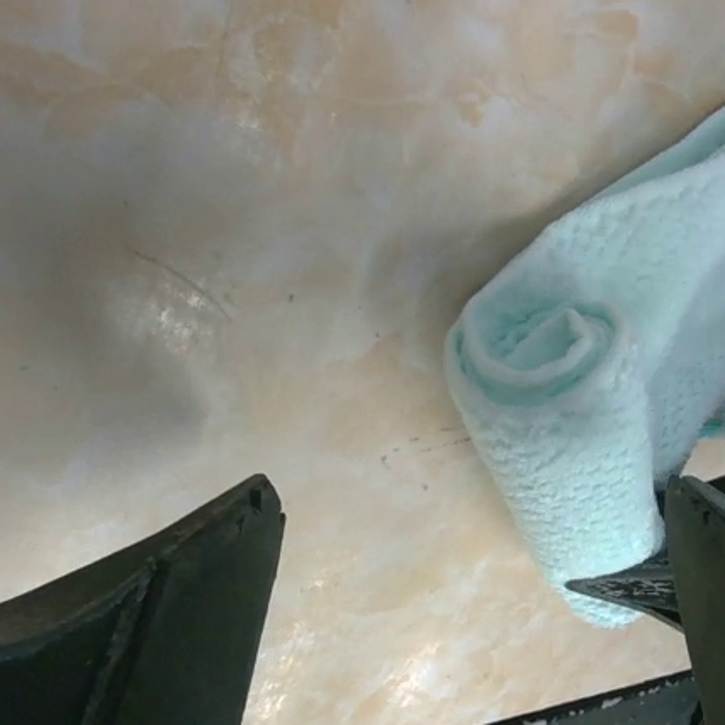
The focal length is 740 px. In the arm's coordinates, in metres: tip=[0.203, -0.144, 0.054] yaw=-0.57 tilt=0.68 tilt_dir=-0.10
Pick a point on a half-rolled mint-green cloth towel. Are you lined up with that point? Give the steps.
Half-rolled mint-green cloth towel: pixel (596, 374)
Spot straight below the gripper: (362, 396)
Gap right in the image ≈ 0.036 m
Gap up in the image ≈ 0.014 m
Image right, in the arm's axes = (cos(yaw), sin(yaw)) = (cos(-0.57), sin(-0.57)) = (0.842, -0.540)
Image up, in the arm's axes = (-sin(yaw), cos(yaw)) = (0.540, 0.842)
Move = gap right · image right + gap up · image up = 0.036 · (0.842, -0.540) + 0.014 · (0.540, 0.842) = (0.038, -0.008) m
Goal = tip + move = (0.203, -0.144) + (0.038, -0.008) = (0.241, -0.152) m
Distance to move = √(0.038² + (-0.008)²) = 0.039 m
Lined up (within 0.02 m)? 0.039 ≥ 0.02, so no
